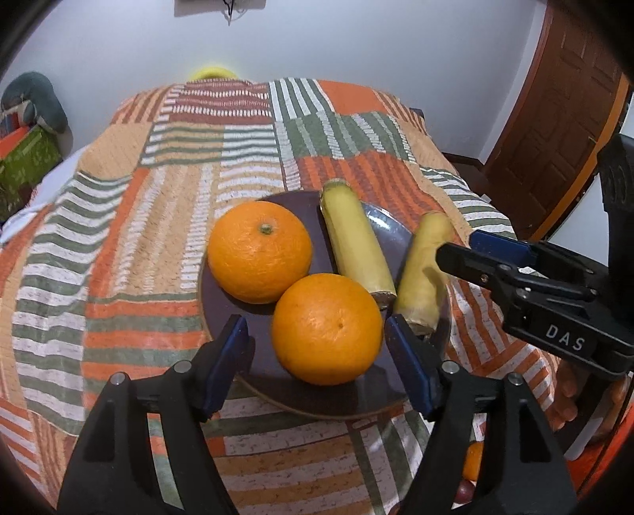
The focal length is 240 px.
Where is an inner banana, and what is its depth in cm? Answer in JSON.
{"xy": [355, 246], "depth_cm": 17.5}
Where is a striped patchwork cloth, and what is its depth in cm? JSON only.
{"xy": [119, 246], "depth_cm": 16.4}
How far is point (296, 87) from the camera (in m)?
0.418
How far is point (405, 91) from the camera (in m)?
1.146
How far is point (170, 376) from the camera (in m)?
0.064
